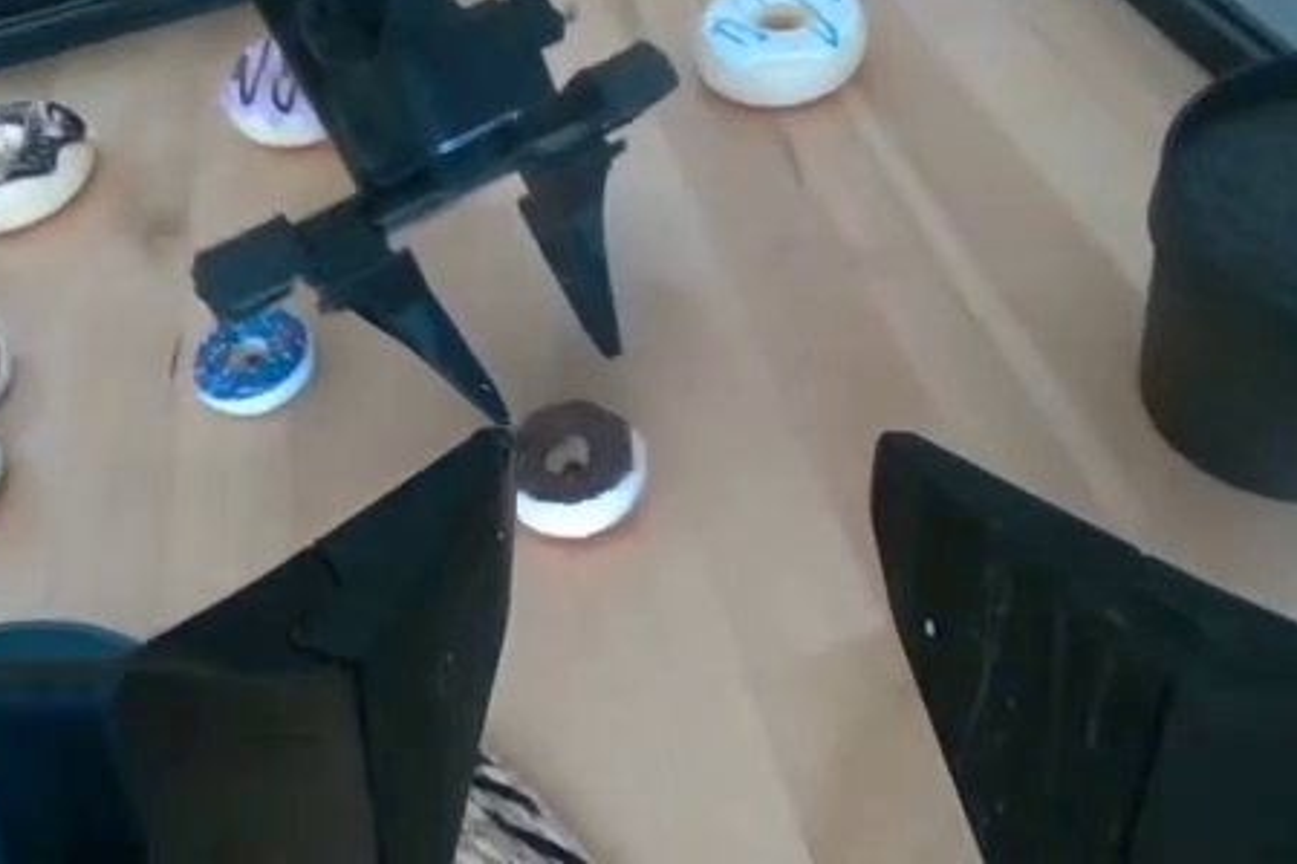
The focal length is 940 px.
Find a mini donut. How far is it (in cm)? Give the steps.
Position in the image: (582, 460)
Endpoints: (580, 403), (580, 538)
Size in the image = 538 − 403 = 135 px
Real size ≈ 4.8 cm
Distance = focal length × real size ÷ size in the image = 940 × 4.8 ÷ 135 = 33.4 cm
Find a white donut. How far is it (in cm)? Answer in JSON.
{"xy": [258, 93], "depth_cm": 48.2}
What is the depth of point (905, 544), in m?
0.098
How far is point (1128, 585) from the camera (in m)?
0.070
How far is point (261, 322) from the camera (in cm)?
39.2
